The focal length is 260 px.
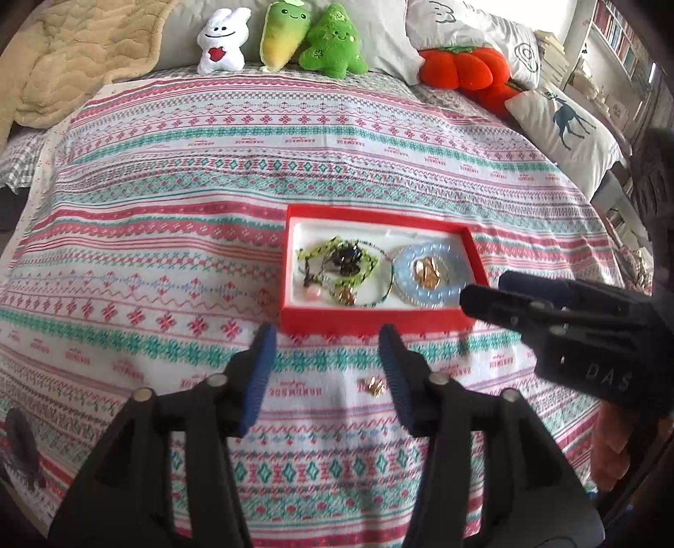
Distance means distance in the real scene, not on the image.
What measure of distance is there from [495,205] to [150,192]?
488 mm

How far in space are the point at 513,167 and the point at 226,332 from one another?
532mm

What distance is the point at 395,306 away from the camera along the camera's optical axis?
19.7cm

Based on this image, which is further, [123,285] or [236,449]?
[123,285]

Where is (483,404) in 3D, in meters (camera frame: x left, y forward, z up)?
(-0.051, 0.064, -0.045)

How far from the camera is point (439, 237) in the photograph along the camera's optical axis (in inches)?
9.24

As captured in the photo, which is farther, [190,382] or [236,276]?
[236,276]

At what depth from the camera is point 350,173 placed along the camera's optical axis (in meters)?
0.291

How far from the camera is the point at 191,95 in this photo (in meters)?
0.317

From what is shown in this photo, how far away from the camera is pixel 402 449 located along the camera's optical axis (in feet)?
0.529

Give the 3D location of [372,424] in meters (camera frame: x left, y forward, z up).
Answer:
(-0.036, 0.173, -0.124)

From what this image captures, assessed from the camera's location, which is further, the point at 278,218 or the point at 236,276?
the point at 278,218

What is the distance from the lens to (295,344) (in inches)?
7.89

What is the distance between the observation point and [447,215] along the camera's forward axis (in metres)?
0.299

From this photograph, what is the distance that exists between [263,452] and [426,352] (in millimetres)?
159

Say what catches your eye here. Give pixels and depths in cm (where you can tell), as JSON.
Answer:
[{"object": "pale blue bead bracelet", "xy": [429, 274]}, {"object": "orange pumpkin cushion", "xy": [459, 67], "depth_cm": 51.6}]

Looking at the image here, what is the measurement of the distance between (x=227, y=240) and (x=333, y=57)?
0.494 meters

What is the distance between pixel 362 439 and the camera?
0.539ft
